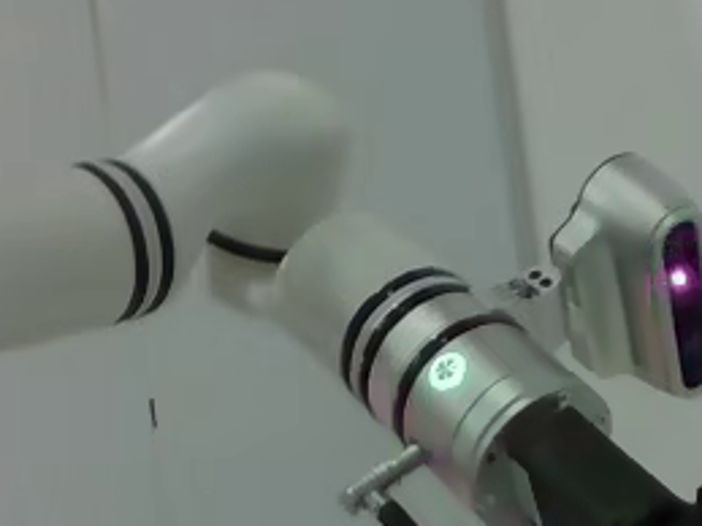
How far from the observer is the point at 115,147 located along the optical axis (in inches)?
56.79

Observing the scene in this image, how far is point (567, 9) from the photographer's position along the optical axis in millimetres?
1272

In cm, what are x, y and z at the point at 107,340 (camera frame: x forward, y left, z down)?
(142.5, 20.7, 6.7)

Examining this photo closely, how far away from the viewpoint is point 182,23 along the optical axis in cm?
145.6

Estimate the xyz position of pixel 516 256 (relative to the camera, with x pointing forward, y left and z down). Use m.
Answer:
(1.438, -0.145, -0.007)

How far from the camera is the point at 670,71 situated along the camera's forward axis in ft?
3.62

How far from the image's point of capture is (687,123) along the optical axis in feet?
3.56

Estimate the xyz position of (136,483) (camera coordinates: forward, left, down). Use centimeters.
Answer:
(141.4, 18.3, 18.9)

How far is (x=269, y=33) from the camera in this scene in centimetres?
145.6

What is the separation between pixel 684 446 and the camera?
1.13 metres

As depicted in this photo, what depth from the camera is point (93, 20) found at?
57.28 inches

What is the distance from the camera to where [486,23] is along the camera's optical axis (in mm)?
1459

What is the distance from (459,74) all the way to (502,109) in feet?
0.16
